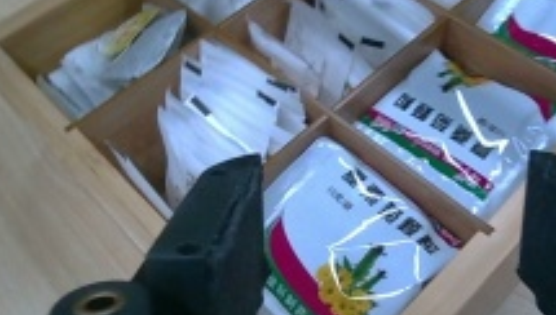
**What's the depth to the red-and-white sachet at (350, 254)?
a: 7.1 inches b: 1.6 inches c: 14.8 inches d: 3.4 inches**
a

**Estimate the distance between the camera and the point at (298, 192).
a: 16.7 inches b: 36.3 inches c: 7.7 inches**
c

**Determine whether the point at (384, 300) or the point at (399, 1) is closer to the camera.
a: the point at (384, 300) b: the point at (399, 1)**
a

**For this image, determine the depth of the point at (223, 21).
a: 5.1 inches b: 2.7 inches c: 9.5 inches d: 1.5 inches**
c

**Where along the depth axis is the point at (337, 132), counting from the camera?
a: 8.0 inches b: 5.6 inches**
a

